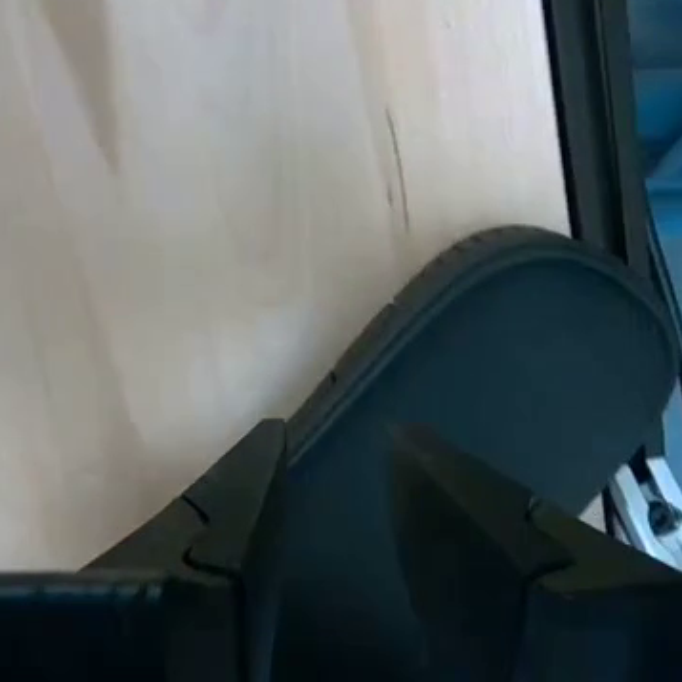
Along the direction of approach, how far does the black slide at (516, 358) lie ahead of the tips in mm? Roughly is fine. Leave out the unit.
60

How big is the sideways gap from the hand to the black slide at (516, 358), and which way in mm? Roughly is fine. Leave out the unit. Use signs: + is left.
-51

